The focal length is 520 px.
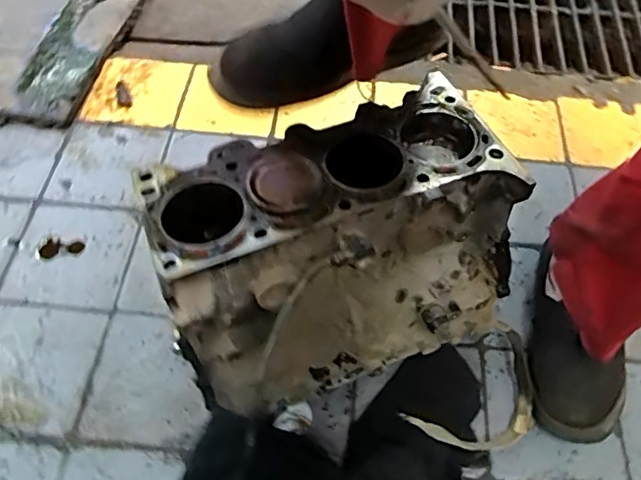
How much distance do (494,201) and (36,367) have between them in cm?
55.3

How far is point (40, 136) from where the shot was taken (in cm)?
81.0

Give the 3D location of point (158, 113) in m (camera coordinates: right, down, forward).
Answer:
(-0.258, -0.202, 0.840)

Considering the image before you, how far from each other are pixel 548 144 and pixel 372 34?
0.553 meters

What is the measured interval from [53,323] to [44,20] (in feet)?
1.965

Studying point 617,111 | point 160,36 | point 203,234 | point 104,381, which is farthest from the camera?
point 160,36

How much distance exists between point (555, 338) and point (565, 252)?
107mm

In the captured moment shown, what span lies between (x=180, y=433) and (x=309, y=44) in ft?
1.429

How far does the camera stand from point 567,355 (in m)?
0.610

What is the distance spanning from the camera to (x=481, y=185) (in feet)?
1.603

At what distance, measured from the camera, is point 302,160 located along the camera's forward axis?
47.0cm

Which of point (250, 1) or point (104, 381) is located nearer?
point (104, 381)

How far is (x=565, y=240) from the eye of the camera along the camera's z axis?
60.6cm

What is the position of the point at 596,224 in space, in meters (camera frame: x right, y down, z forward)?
(0.299, -0.016, 0.558)

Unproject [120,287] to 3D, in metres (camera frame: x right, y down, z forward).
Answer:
(-0.259, 0.061, 0.685)

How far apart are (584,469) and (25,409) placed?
0.634 m

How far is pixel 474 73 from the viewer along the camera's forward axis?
960 millimetres

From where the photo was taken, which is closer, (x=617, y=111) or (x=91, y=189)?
(x=91, y=189)

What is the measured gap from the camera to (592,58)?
1033mm

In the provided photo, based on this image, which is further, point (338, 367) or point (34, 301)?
point (34, 301)

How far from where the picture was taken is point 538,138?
2.748ft

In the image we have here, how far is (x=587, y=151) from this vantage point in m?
0.825

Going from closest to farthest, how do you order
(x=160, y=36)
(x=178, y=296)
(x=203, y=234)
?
(x=178, y=296)
(x=203, y=234)
(x=160, y=36)
